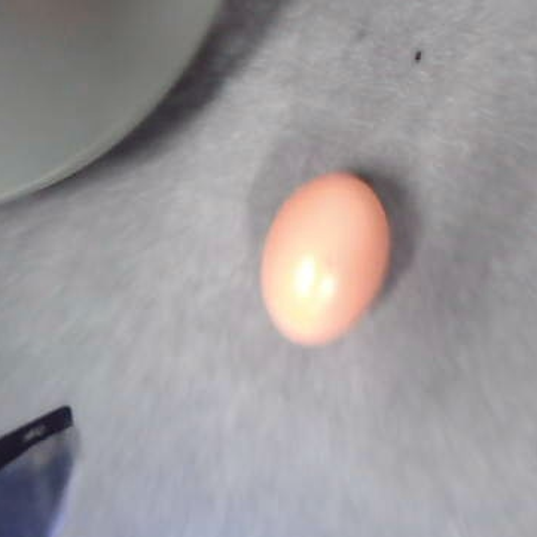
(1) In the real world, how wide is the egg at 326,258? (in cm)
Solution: about 4.5 centimeters
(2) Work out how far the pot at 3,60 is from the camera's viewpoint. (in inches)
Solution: about 7.2 inches
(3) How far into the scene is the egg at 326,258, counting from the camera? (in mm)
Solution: about 222 millimeters
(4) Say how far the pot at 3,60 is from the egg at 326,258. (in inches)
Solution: about 4.3 inches
